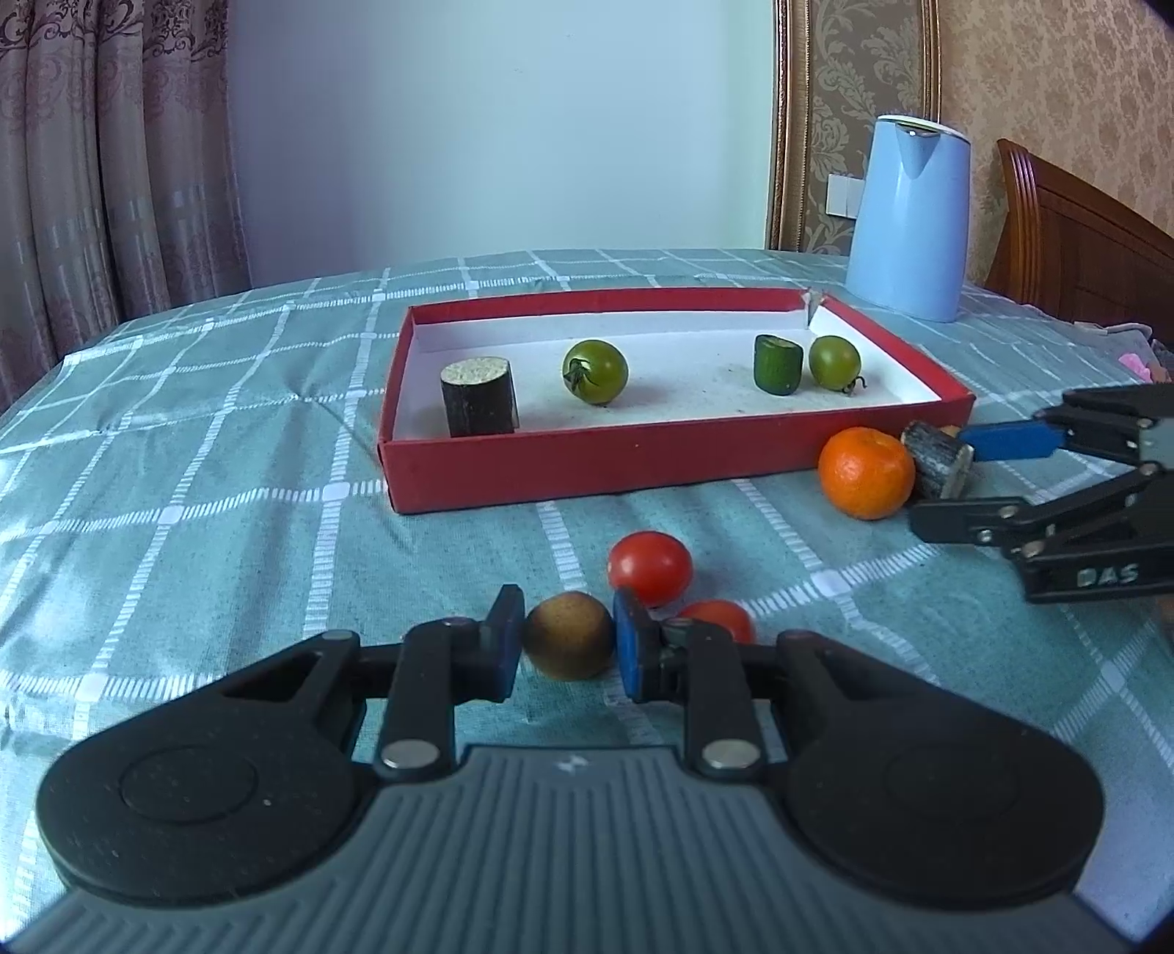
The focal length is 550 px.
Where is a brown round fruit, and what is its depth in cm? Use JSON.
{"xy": [569, 635], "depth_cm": 13.8}
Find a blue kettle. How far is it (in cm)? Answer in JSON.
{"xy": [908, 219], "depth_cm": 47.8}
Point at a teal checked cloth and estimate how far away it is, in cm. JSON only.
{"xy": [183, 470], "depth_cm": 24.3}
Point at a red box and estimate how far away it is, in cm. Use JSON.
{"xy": [587, 466], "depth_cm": 22.4}
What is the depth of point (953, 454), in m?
0.208
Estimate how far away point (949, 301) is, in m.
0.506
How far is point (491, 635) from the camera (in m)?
0.106
